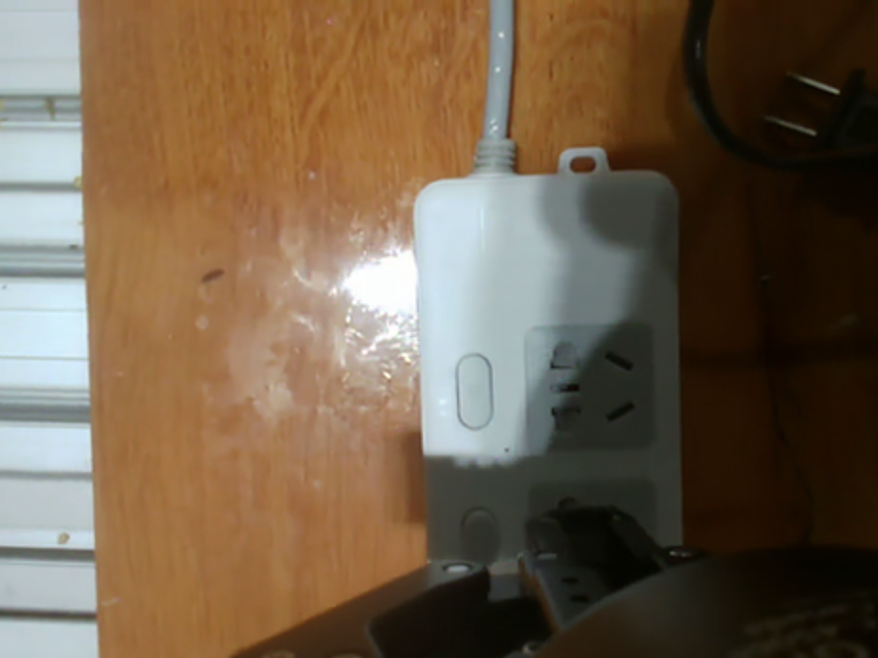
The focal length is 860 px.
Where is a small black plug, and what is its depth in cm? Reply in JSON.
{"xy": [867, 122], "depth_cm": 23.2}
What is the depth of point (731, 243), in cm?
25.4
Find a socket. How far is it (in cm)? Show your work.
Position in the image: (588, 361)
Edge pixels: (528, 391), (653, 385)
Span in pixels = √((653 − 528)² + (391 − 385)²) = 125 px
Actual span ≈ 3.3 cm
Distance = focal length × actual span ÷ span in pixels = 860 × 3.3 ÷ 125 = 22.7 cm
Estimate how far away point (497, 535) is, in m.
0.233
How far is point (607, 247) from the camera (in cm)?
22.5
